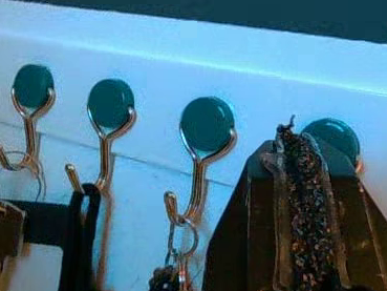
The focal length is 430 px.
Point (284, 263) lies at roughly 2.8 inches from the camera.
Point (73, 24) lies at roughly 7.0 inches from the camera.
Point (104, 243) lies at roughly 7.0 inches from the camera.
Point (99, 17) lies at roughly 6.8 inches from the camera.
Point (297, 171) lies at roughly 3.5 inches from the camera.
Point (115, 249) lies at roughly 6.9 inches from the camera.
